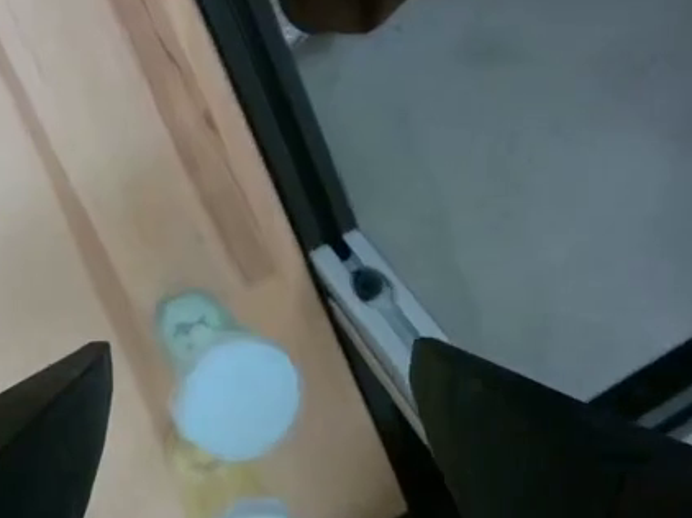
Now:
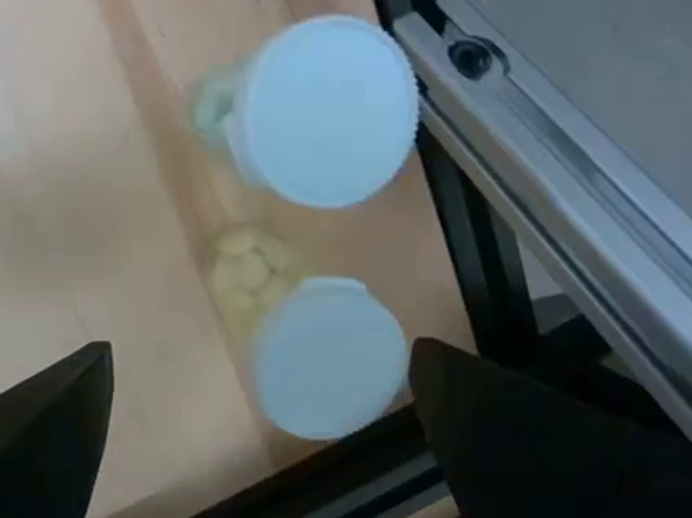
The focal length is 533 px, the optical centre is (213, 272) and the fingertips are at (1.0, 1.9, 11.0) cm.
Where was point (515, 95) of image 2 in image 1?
[396, 316]
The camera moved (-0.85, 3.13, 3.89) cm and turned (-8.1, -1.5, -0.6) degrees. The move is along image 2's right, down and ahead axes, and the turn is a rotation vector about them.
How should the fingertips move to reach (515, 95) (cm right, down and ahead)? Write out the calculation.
Same point in image 1: (396, 316)
Lens distortion: small
Corrected for the turn = (396, 316) rotated by (8.1, 1.5, 0.6) degrees = (411, 243)
Parallax in y = 243 − 95 = 148 px
Pixels from centre = 243 − 272 = -29 px
Depth = (focal length × move down − pixels from centre × move ahead) ÷ parallax = (533 × 3.13 − (-29) × 3.89) ÷ 148 = (1668.29 − (-112.81)) ÷ 148 = 1781.1 ÷ 148 = 12.0 cm
Right of the camera = (x − centre x) × depth ÷ focal length = (515 − 213) × 12.0 ÷ 533 = 6.8 cm
Down from the camera = (y − centre y) × depth ÷ focal length = (95 − 272) × 12.0 ÷ 533 = -4.0 cm
Offset = (right, down, depth) − fingertips = (6.8, -4.0, 12.0) − (1.0, 1.9, 11.0) = (5.8, -5.9, 1.0) cm
Would closing now pinch that exact spot? no
